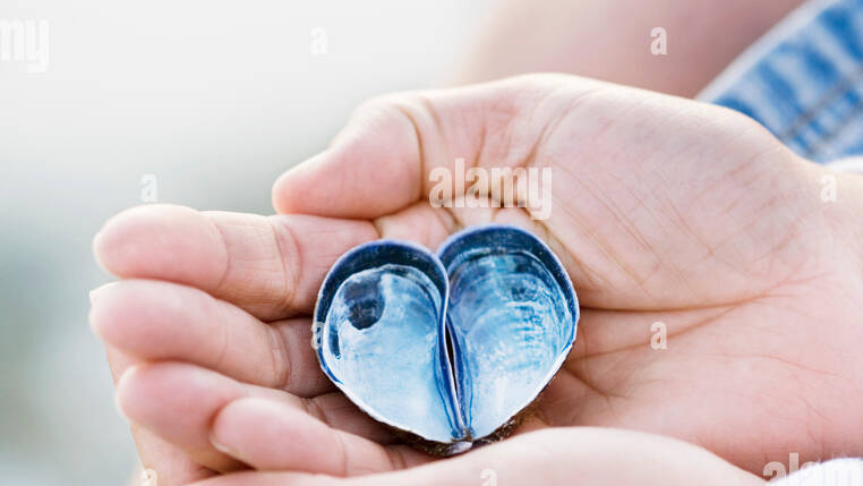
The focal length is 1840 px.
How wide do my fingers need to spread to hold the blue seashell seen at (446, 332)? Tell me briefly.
About 5.4cm.

